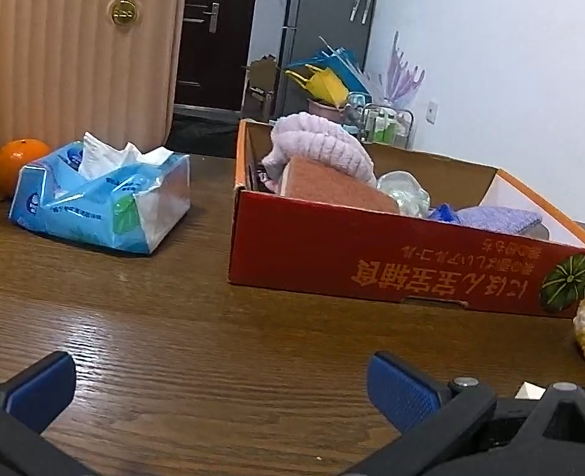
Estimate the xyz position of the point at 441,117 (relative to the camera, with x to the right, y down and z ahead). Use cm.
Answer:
(62.2, -48.6, 176.7)

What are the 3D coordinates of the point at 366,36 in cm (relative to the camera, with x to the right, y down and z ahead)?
(52.9, -133.5, 283.3)

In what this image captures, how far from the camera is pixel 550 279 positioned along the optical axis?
34.1cm

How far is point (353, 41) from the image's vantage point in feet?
9.325

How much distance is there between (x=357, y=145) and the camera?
38.6 centimetres

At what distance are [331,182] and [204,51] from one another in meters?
4.532

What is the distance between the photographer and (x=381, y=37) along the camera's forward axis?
2591 mm

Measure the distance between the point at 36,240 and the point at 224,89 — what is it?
14.990ft

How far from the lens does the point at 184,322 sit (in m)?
0.271

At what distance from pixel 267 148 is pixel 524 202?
0.989ft

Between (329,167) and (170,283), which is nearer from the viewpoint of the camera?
(170,283)

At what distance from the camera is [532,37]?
3.764 feet

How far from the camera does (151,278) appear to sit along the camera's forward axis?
306 mm

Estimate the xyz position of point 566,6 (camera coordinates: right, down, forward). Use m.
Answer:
(0.776, -0.617, 0.966)

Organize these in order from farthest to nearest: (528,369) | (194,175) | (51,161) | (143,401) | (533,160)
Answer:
(533,160)
(194,175)
(51,161)
(528,369)
(143,401)

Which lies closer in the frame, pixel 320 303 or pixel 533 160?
pixel 320 303

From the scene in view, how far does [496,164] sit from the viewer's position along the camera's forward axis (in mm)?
1356

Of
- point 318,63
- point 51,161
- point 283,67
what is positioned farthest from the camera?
point 283,67

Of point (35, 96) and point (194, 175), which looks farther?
point (194, 175)

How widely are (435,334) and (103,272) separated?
238 mm

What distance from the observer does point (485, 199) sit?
1.805 ft

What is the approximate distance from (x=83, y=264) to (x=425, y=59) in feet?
6.594

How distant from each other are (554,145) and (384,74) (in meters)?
1.616
